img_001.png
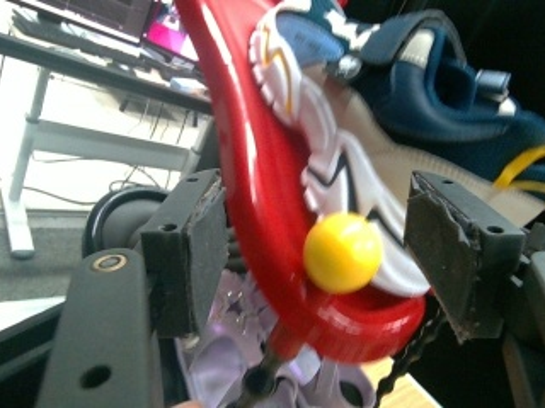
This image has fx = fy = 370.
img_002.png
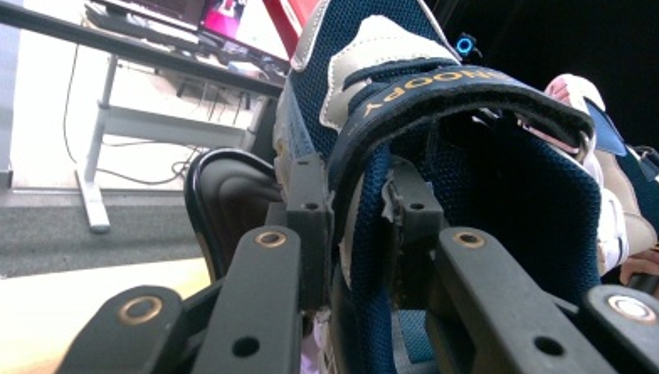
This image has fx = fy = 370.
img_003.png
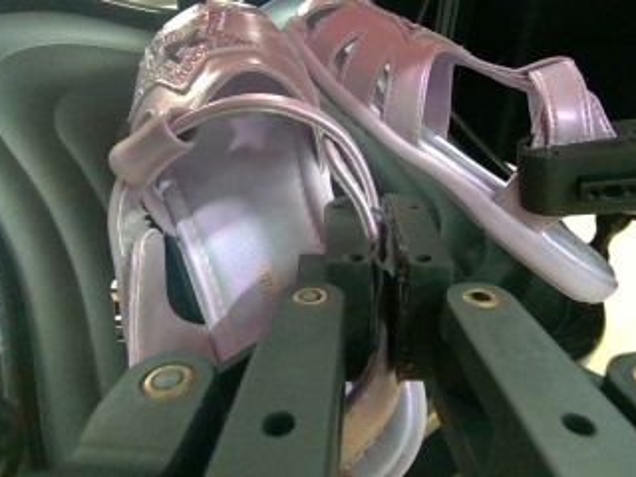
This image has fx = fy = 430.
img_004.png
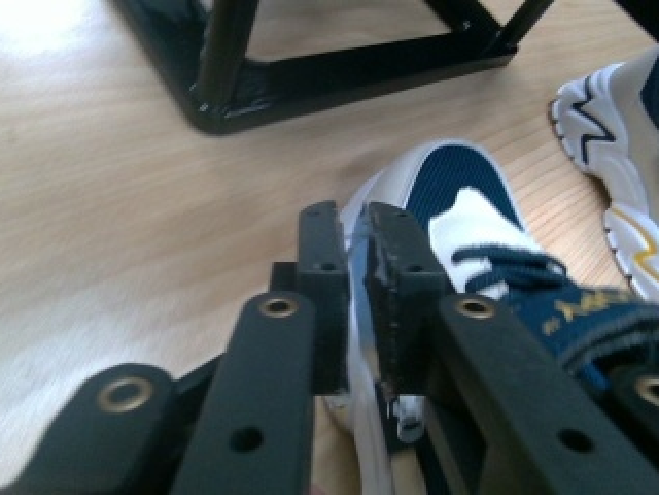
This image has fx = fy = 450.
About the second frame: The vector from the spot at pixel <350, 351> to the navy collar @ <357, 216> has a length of 36 millimetres.
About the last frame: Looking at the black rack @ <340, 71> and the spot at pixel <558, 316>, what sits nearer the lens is the spot at pixel <558, 316>.
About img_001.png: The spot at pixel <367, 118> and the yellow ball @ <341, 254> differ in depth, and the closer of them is the yellow ball @ <341, 254>.
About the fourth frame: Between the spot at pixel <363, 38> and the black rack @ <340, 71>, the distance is 62 millimetres.
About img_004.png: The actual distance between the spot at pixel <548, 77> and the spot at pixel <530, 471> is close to 385 millimetres.
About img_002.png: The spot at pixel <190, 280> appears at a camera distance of 540 millimetres.
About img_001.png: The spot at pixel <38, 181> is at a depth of 1826 millimetres.
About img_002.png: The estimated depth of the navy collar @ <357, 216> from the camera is 95 millimetres.
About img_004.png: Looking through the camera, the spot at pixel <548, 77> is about 360 millimetres away.
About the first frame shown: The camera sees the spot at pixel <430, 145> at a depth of 157 millimetres.
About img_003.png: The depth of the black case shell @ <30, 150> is 198 millimetres.
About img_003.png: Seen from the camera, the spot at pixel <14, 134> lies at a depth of 198 millimetres.
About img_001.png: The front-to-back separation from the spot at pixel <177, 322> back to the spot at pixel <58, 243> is 1431 millimetres.
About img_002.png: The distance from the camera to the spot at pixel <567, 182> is 104 millimetres.
